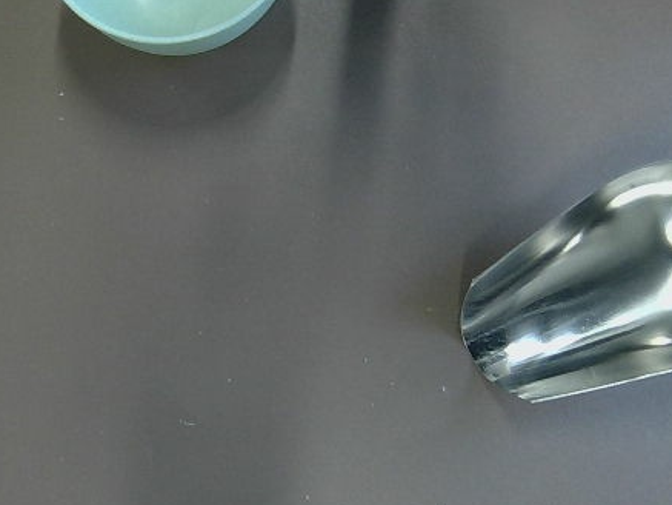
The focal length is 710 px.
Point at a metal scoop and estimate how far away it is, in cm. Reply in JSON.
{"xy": [622, 285], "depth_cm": 35.3}
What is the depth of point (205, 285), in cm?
39.3
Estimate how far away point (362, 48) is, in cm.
39.6
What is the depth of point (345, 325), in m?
0.385
